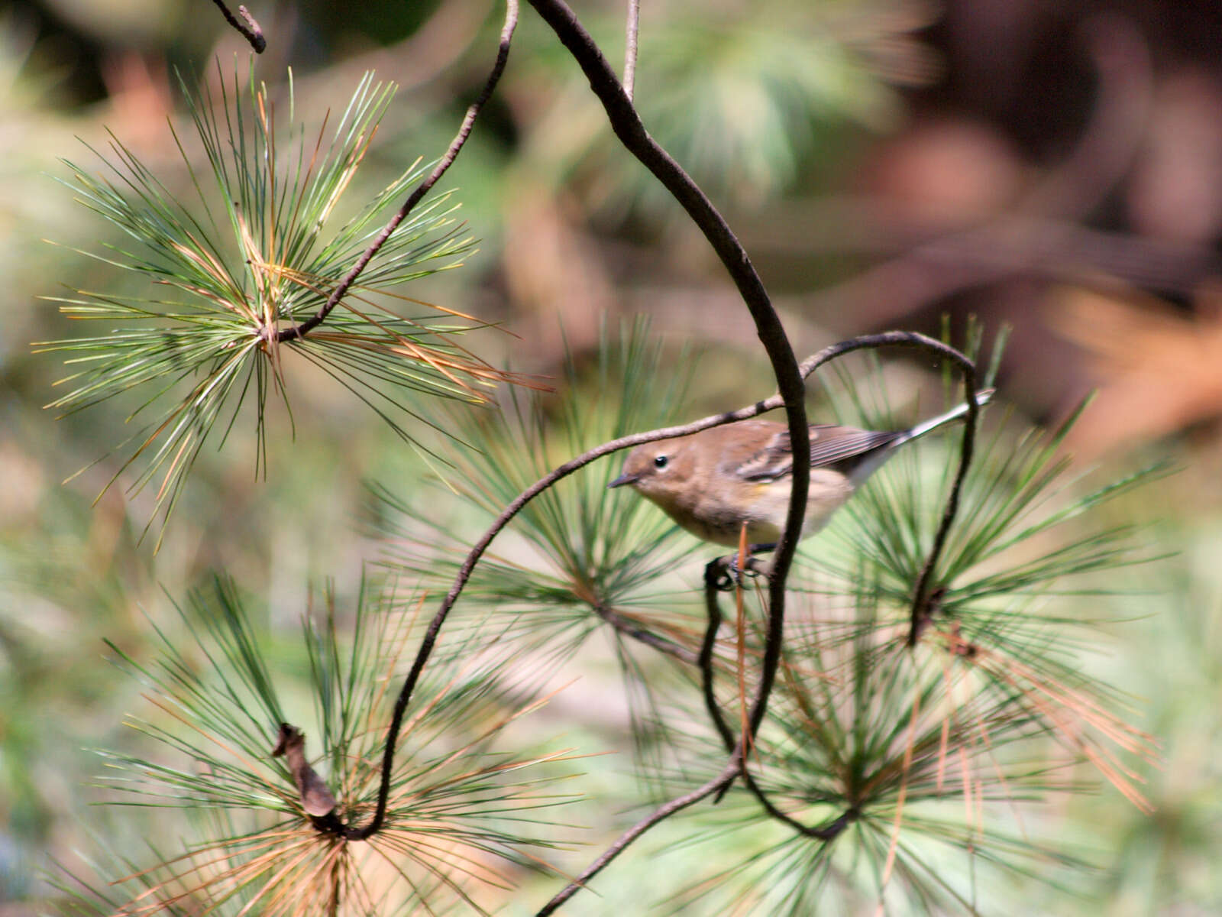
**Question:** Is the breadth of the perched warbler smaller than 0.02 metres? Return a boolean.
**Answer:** False

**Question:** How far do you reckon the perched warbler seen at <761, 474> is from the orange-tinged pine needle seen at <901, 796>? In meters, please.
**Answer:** 0.156 metres.

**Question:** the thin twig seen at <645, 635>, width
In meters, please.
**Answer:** 0.004 metres.

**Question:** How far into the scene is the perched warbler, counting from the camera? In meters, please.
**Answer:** 0.559 metres.

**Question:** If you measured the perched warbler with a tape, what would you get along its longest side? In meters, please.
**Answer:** 0.141 metres.

